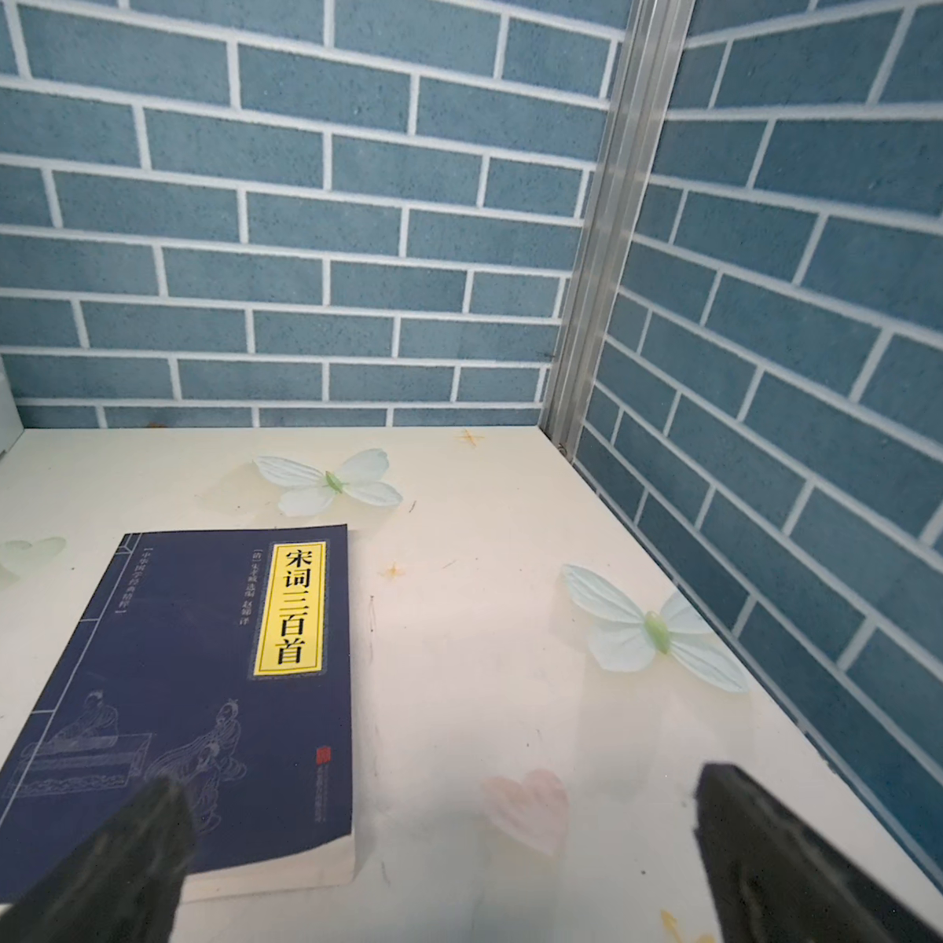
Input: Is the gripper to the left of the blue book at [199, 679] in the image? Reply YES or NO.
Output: NO
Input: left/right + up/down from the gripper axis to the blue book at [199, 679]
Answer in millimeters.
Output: 108mm to the left, then 94mm down
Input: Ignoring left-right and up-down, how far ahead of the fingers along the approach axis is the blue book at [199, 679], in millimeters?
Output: About 118mm
